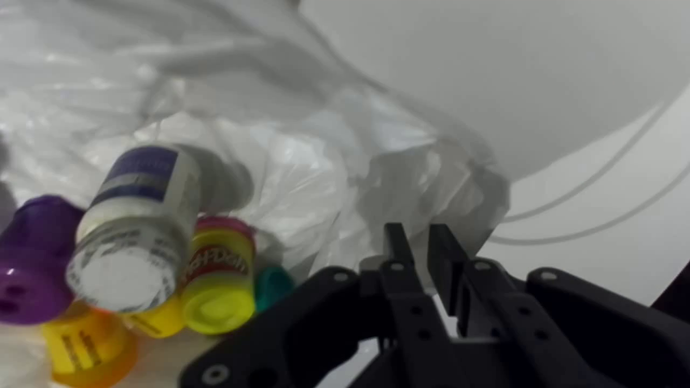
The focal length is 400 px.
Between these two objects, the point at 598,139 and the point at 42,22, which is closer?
the point at 42,22

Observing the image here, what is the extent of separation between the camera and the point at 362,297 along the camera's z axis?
0.393 ft

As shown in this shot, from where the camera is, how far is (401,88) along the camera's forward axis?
0.222 metres

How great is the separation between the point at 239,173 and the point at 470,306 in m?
0.158

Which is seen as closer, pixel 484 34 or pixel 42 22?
pixel 42 22

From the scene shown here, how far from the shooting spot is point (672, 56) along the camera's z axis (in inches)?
9.48

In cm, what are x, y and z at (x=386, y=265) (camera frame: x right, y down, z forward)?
(1.3, 2.3, 12.8)

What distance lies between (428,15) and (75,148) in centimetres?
19.3

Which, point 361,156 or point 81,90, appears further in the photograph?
point 361,156

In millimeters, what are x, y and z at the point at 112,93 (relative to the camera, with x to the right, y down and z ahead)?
(-108, -47, 182)

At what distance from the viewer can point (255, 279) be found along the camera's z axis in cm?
27.5

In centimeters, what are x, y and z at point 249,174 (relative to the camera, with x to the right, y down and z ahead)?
(-5.7, -1.3, 23.4)

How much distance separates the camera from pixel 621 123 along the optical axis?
0.264m

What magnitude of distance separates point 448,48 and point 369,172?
79 millimetres

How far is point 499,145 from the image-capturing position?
25.8 centimetres

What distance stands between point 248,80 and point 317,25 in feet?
0.143

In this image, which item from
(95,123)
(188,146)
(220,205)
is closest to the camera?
(95,123)

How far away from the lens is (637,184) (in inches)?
11.90

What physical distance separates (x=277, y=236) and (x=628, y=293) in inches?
14.15

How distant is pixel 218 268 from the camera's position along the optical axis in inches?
8.77

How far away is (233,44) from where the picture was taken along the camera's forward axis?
191 mm

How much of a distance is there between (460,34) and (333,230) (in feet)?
0.451

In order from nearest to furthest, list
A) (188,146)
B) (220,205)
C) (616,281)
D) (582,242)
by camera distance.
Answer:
(188,146) < (220,205) < (582,242) < (616,281)
